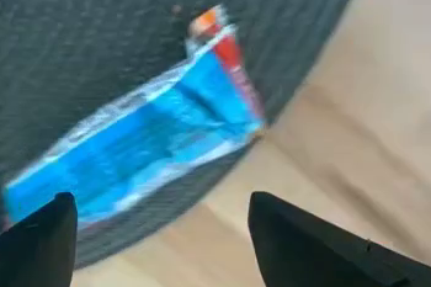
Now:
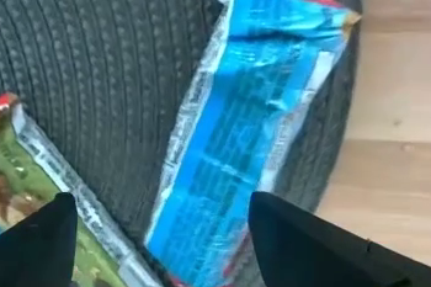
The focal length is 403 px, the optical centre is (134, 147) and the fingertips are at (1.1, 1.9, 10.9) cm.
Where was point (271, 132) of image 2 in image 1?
[158, 169]
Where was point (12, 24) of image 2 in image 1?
out of view
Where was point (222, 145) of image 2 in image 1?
[117, 154]
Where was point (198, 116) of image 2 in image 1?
[114, 121]
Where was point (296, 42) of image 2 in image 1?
[216, 121]
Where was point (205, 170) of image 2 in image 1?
[92, 162]
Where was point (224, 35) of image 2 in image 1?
[176, 78]
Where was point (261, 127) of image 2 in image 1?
[153, 161]
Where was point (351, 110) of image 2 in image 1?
[217, 186]
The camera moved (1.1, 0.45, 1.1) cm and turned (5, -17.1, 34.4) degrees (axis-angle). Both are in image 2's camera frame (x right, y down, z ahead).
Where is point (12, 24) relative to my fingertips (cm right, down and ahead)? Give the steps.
Same point in image 1: out of view, so can't triangulate
Estimated depth ≈ 12.6 cm
Right of the camera = (x - centre x) × depth / focal length = (12 - 134) × 12.6 / 403 = -3.8 cm
Down from the camera = (y - centre y) × depth / focal length = (24 - 147) × 12.6 / 403 = -3.8 cm
Offset = (right, down, depth) - fingertips = (-3.8, -3.8, 12.6) - (1.1, 1.9, 10.9) = (-4.9, -5.7, 1.7) cm
Between the fingers? no
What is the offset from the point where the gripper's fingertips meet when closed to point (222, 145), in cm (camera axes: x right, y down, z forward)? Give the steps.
Same point in image 1: (117, 154)
Lens distortion: small
Without the rotation = (117, 154) rotated by (-5, 17.1, -34.4) degrees = (250, 161)
Shift in x = 250 - 222 = 28 px
Pixels from centre = 250 - 134 = 116 px
Depth = (focal length × move right - pixels from centre × move ahead) / shift = (403 × 1.1 - 116 × 1.1) / 28 = (443.3 - 127.6) / 28 = 315.7 / 28 = 11.3 cm
Right of the camera = (x - centre x) × depth / focal length = (222 - 134) × 11.3 / 403 = 2.5 cm
Down from the camera = (y - centre y) × depth / focal length = (145 - 147) × 11.3 / 403 = -0.1 cm
Offset = (right, down, depth) - fingertips = (2.5, -0.1, 11.3) - (1.1, 1.9, 10.9) = (1.4, -2.0, 0.4) cm
Between the fingers? maybe
